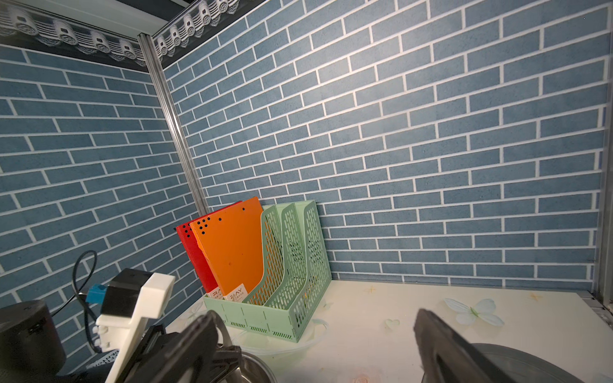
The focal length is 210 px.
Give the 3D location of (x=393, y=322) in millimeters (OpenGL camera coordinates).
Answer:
(212, -291, -542)

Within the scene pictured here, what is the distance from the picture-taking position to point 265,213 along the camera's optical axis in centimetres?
72.1

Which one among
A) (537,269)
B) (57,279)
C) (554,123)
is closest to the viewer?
(554,123)

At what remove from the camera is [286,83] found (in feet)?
2.13

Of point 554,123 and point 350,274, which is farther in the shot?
point 350,274

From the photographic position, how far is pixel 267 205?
804 mm

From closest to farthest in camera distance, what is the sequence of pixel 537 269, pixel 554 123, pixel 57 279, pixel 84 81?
pixel 554 123, pixel 537 269, pixel 57 279, pixel 84 81

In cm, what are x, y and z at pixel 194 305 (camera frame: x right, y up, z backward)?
(-43.7, -37.9, -81.8)

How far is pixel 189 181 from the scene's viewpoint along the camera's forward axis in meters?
0.91

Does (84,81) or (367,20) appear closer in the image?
(367,20)

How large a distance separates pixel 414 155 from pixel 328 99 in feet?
0.90

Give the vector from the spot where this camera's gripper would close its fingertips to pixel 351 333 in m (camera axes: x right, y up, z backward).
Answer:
(0.106, -0.264, -0.443)

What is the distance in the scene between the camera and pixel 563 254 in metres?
0.47

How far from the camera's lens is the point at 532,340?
0.43 m

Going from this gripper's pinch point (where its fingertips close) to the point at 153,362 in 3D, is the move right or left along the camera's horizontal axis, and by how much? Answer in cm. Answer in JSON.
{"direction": "left", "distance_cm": 4.9}

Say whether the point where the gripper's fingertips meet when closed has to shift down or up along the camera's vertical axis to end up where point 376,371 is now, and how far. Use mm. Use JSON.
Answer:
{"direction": "down", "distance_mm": 279}

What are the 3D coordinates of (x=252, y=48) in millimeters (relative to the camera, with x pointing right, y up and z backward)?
(-176, 430, -663)

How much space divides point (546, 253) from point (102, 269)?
119.1cm

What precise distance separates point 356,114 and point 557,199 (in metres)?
0.47

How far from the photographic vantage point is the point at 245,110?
0.74 meters

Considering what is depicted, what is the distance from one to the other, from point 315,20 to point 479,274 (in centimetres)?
76.1

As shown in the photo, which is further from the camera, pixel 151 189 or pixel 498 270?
pixel 151 189

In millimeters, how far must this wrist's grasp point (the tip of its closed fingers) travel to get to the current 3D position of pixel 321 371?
474

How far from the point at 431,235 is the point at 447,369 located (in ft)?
1.98

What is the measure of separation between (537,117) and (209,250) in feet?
2.77

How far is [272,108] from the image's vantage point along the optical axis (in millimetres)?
693

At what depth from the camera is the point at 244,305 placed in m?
0.60
